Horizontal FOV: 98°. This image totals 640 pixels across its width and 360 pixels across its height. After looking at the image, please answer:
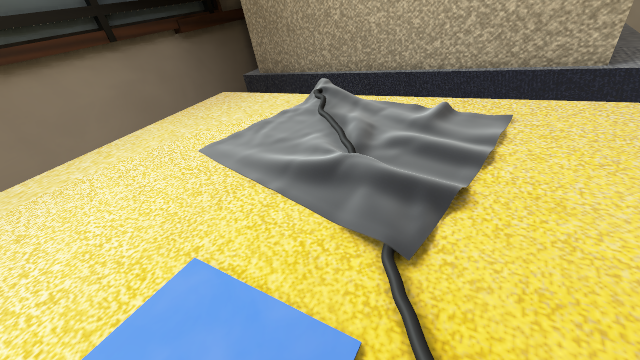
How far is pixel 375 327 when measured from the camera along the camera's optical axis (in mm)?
186

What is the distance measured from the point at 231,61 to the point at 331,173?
143.0cm

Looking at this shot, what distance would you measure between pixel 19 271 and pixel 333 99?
1.625 feet

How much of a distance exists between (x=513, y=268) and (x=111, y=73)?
4.449 feet

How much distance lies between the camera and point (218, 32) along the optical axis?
1.414 m

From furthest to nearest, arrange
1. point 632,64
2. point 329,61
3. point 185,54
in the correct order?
point 185,54, point 329,61, point 632,64

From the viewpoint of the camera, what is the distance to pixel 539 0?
55.9 centimetres

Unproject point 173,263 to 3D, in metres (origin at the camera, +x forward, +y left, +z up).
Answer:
(0.264, 0.139, -0.079)

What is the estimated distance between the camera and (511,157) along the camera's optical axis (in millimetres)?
320

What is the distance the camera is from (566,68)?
1.911 feet

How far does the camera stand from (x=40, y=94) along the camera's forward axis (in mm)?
907

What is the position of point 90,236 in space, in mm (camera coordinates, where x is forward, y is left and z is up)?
(320, 265, -65)

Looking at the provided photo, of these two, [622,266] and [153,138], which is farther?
[153,138]

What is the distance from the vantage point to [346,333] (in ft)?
0.609

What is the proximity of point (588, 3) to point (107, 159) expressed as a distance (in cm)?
94.9

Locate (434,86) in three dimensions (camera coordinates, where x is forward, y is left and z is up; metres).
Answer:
(0.730, -0.301, 0.246)

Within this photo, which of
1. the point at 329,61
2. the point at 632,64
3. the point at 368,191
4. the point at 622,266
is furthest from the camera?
the point at 329,61

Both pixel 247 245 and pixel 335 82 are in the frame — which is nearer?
pixel 247 245

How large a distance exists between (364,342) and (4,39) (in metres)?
1.257

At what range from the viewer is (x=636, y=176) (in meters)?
0.264

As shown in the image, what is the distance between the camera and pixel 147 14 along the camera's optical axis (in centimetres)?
111.6

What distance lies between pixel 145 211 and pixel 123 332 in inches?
6.78

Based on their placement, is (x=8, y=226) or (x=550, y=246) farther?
(x=8, y=226)
